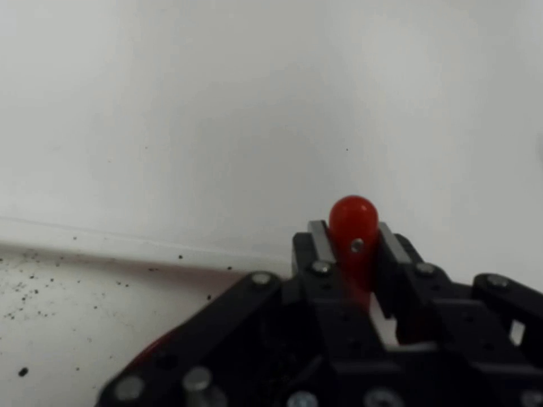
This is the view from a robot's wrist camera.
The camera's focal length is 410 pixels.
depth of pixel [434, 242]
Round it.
About 26 centimeters.
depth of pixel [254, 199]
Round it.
About 25 centimeters.
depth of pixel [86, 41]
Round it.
About 24 centimeters.
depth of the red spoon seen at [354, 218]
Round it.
About 15 centimeters.
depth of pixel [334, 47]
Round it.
About 27 centimeters.
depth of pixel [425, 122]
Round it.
About 27 centimeters.
